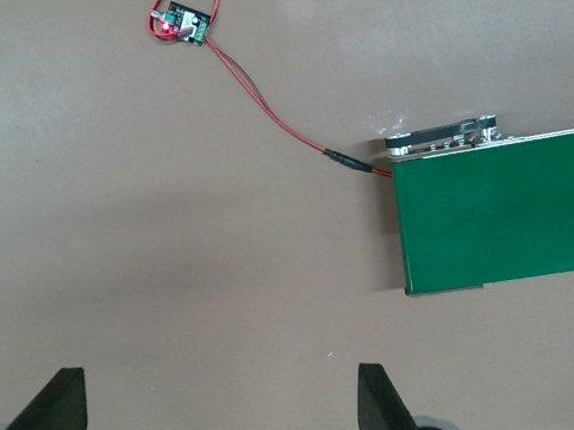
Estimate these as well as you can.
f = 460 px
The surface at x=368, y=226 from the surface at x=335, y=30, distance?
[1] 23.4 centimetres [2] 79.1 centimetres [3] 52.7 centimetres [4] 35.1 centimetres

[1] 23.4 centimetres

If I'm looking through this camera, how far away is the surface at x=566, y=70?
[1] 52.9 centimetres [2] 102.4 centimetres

[1] 52.9 centimetres

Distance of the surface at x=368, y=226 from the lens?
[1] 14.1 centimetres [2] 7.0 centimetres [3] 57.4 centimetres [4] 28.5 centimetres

[3] 57.4 centimetres

